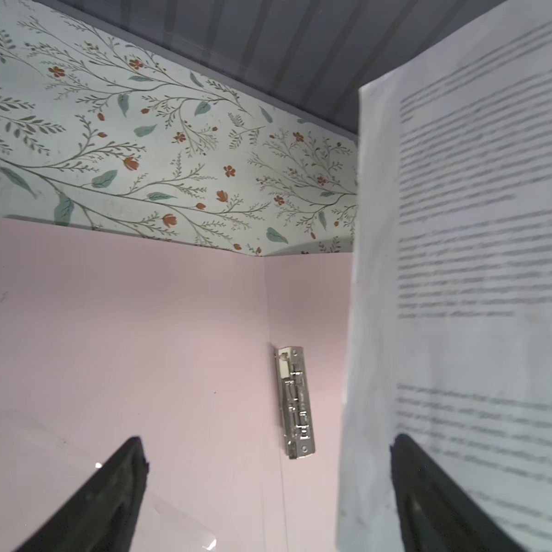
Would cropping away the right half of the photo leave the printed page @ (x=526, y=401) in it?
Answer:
no
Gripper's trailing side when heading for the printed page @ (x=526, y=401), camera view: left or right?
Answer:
left
